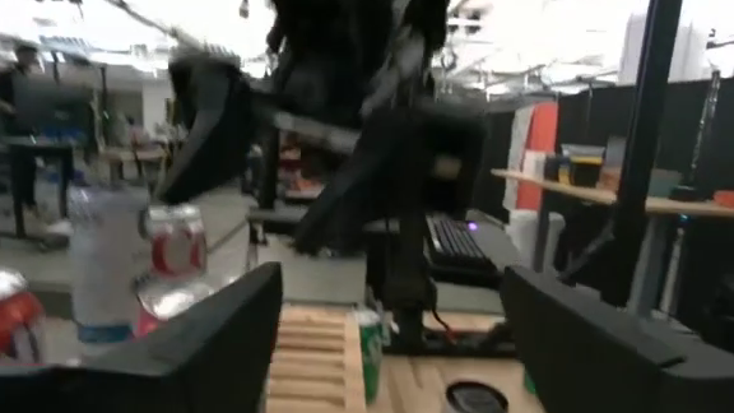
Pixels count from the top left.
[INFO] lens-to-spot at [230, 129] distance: 0.22 metres
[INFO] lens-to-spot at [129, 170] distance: 4.19 metres
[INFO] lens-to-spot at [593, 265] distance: 0.72 metres
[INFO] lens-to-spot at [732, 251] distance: 2.33 metres
